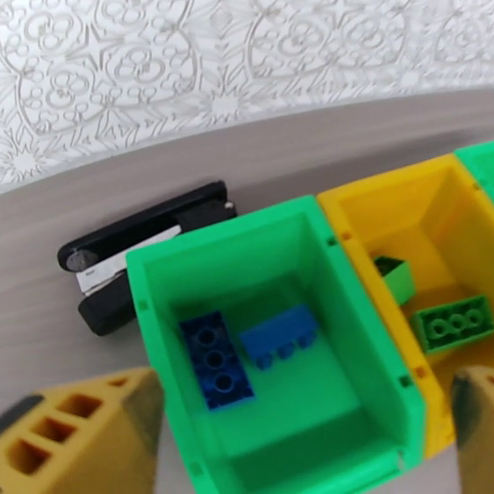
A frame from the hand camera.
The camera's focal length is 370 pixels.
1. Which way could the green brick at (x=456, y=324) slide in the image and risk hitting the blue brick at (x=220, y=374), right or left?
left
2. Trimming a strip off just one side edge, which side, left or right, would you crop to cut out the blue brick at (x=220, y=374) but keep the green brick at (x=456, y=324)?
left
